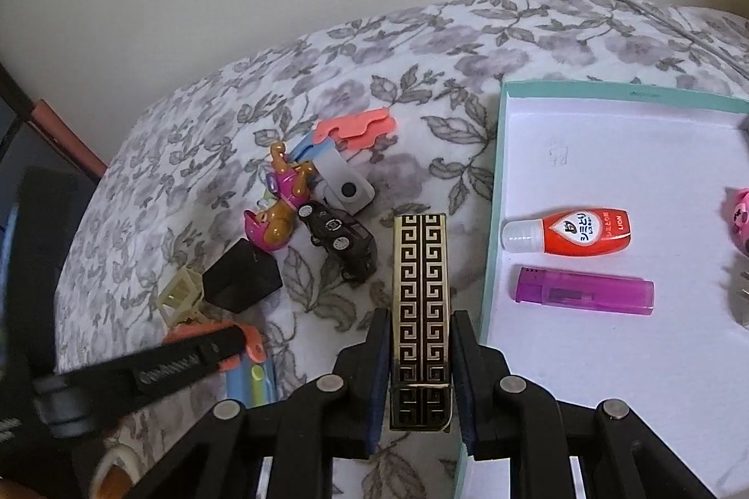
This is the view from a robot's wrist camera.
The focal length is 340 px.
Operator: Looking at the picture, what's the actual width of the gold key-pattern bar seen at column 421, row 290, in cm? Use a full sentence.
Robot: The physical width of the gold key-pattern bar seen at column 421, row 290 comes out to 1.9 cm.
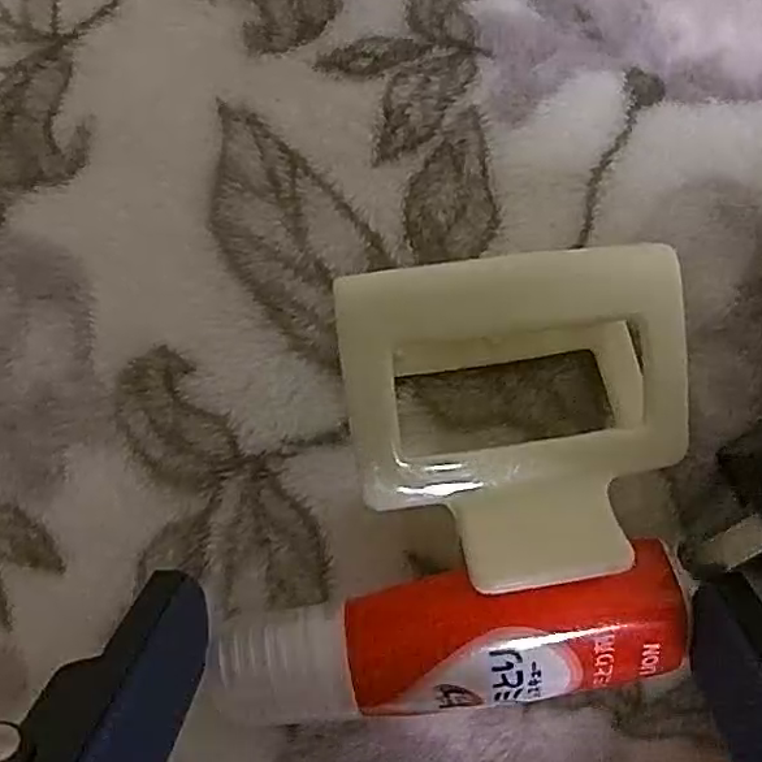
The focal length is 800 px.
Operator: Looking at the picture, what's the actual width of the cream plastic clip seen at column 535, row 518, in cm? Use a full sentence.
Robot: The physical width of the cream plastic clip seen at column 535, row 518 comes out to 4.9 cm.
